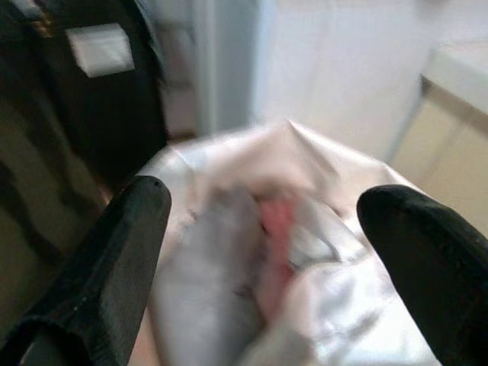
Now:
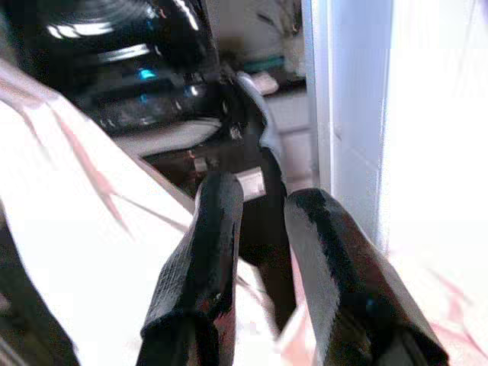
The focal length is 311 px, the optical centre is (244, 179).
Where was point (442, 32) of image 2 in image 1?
out of view
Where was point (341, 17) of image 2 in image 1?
out of view
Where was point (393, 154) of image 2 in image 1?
out of view
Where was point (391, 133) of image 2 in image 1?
out of view
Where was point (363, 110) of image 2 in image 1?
out of view
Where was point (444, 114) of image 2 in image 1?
out of view
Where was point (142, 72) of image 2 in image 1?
out of view
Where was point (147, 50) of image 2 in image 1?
out of view
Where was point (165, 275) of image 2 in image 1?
on the gripper
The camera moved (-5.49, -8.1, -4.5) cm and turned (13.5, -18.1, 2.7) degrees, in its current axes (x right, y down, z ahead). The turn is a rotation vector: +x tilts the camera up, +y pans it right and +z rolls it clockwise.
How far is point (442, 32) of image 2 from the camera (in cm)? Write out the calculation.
Match in image 1: out of view, so can't triangulate
Depth ≈ 24.9 cm
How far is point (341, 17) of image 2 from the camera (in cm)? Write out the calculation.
Match in image 1: out of view, so can't triangulate
Depth ≈ 33.6 cm
